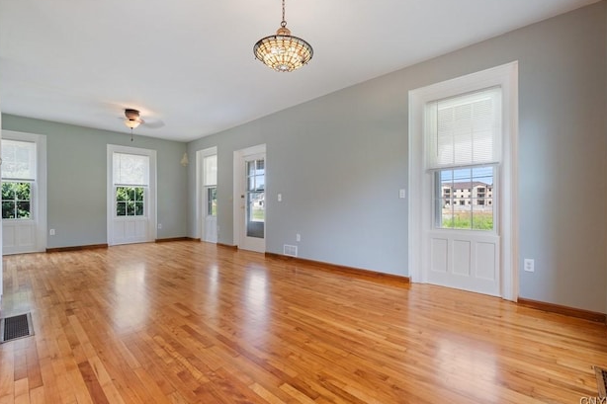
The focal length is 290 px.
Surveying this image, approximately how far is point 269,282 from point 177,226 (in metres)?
5.28

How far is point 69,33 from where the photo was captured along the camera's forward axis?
2930 mm

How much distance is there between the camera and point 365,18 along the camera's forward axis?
2720mm

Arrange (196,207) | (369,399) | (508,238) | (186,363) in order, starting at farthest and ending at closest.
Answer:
(196,207) → (508,238) → (186,363) → (369,399)

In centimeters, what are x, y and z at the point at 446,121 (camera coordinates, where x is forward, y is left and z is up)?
(352, -173, 98)

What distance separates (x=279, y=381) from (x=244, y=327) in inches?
31.7

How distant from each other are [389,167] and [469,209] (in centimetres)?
108

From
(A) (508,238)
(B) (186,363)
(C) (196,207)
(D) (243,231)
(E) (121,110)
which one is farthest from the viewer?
(C) (196,207)

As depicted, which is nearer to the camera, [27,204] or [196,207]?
[27,204]

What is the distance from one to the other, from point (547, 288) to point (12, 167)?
866 centimetres

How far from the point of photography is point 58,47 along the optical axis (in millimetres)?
3213

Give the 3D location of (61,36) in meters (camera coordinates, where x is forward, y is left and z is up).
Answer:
(2.98, 2.48, 1.70)

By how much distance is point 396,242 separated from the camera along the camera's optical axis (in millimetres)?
3765

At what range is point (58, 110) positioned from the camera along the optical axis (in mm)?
5370

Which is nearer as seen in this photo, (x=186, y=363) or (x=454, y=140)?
(x=186, y=363)

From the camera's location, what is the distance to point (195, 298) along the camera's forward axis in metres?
3.07

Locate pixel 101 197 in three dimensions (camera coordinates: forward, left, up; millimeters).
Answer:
(6729, 4699, 115)

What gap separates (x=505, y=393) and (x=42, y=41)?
4978mm

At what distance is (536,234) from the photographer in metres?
2.81

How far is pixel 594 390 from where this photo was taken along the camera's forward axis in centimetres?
158

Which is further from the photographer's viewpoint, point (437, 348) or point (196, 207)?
point (196, 207)

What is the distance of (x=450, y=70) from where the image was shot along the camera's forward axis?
339cm

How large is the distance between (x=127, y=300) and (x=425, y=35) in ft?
13.6
